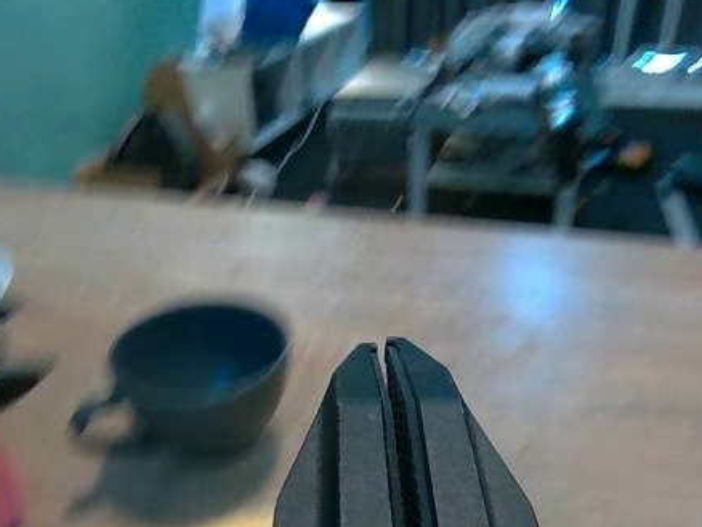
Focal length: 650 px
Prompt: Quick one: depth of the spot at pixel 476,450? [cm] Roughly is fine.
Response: 8 cm

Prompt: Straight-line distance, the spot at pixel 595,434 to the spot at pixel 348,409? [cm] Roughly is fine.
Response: 31 cm

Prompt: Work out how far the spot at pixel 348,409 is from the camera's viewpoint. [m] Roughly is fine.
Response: 0.08 m

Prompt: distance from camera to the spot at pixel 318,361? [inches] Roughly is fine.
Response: 16 in

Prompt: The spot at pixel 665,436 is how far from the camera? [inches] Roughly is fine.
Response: 14 in

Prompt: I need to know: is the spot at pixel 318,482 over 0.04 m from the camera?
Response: yes

